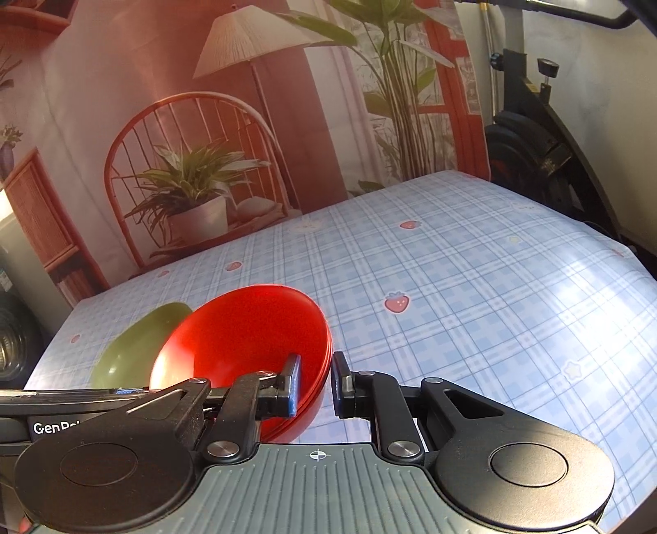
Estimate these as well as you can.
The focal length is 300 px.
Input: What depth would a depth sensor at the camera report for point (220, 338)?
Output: Its depth is about 192mm.
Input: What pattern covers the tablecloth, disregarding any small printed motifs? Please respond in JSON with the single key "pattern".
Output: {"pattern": "checked"}
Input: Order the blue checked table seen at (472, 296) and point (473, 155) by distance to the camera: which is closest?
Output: The blue checked table seen at (472, 296) is the nearer one.
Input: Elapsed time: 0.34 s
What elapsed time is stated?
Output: 0.34 s
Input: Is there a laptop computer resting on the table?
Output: No, there is no laptop computer on the table.
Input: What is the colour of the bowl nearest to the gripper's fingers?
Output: Red
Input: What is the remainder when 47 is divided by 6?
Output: 5
